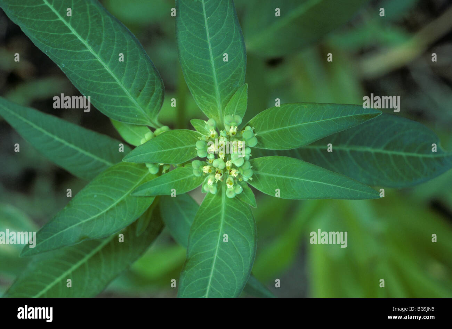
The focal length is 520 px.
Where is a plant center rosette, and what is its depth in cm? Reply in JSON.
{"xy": [225, 156], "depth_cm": 17.9}
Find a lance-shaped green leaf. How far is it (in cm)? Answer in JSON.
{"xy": [84, 264], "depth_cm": 19.3}
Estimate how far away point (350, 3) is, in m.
0.21
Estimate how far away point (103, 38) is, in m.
0.17
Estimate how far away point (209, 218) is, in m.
0.18
